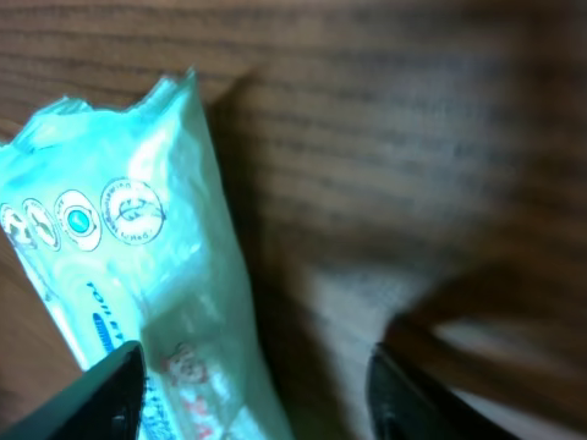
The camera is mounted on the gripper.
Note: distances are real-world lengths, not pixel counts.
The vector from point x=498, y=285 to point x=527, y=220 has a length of 15 mm.
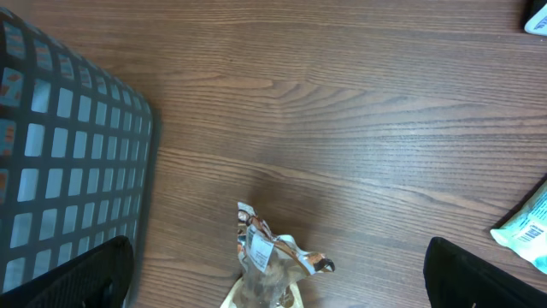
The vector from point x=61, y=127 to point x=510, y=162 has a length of 495 mm.
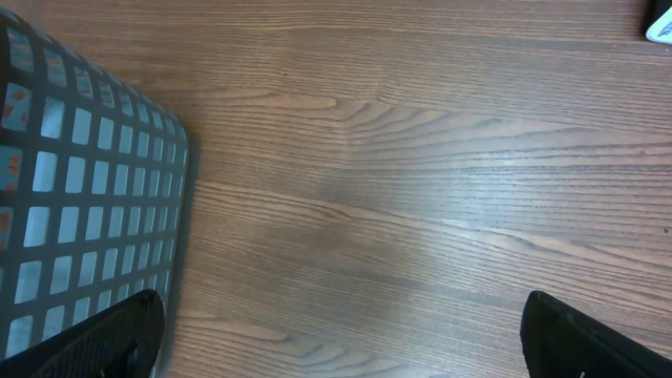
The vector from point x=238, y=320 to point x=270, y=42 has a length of 346 mm.
